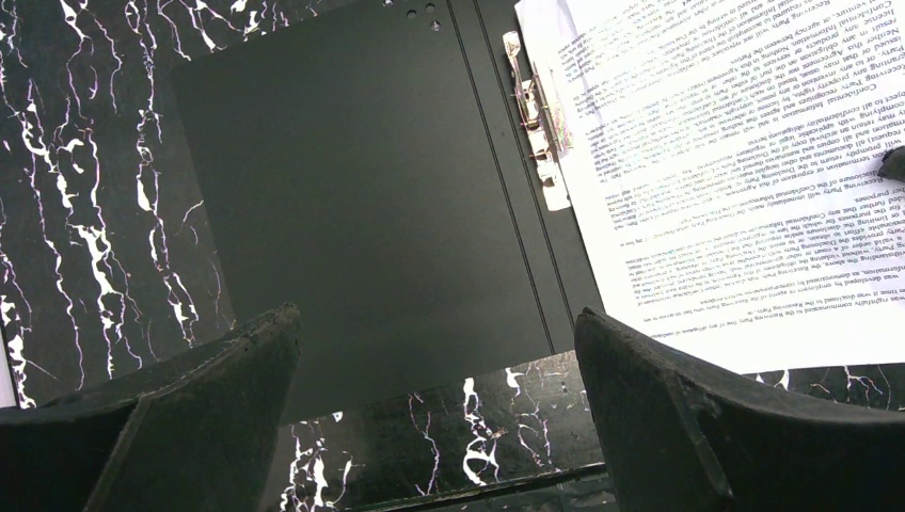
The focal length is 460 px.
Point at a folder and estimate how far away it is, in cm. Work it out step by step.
Location: (352, 181)
Edges: (216, 242), (555, 152)
Size in the image = sqrt((555 - 216)^2 + (242 - 152)^2) = 351 px
Actual size: about 27.7 cm
Depth = focal length * actual size / size in the image = 460 * 27.7 / 351 = 36.3 cm
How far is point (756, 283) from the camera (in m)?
0.314
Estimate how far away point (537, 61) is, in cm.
34.4
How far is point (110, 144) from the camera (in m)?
0.382
